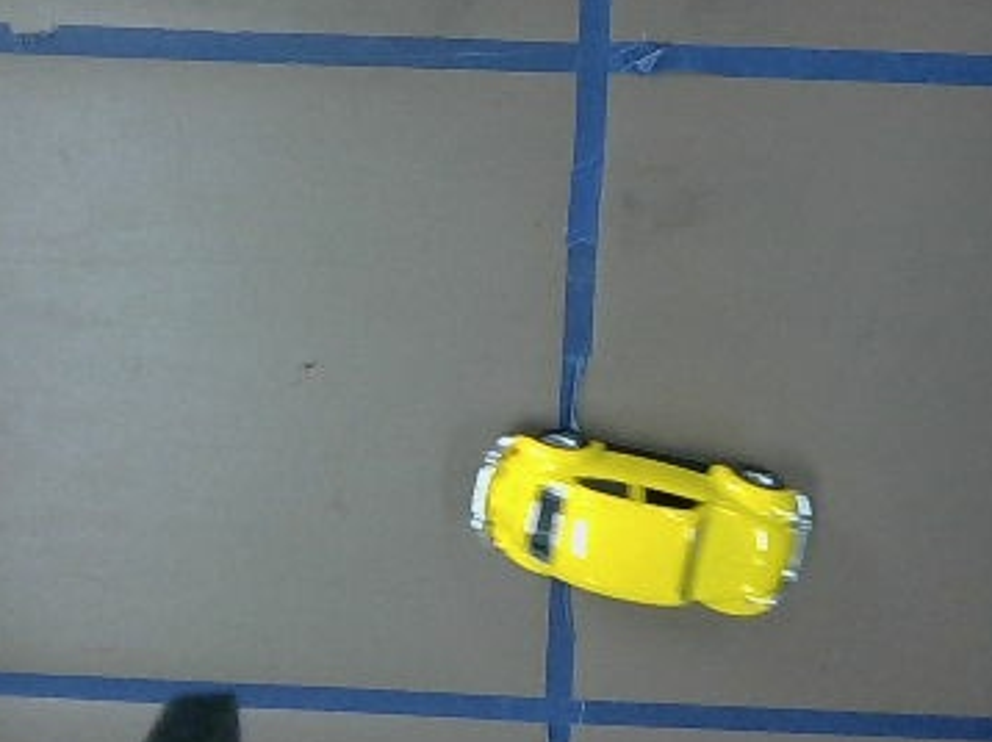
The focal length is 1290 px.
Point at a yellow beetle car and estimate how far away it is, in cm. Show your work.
Location: (649, 527)
Edges: (476, 492), (802, 556)
Size in the image = √((802 − 476)² + (556 − 492)²) = 332 px
True size ≈ 11.4 cm
Depth = focal length × true size / size in the image = 1290 × 11.4 / 332 = 44.3 cm
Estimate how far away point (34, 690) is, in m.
0.482
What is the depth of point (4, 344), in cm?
45.0
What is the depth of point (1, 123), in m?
0.432
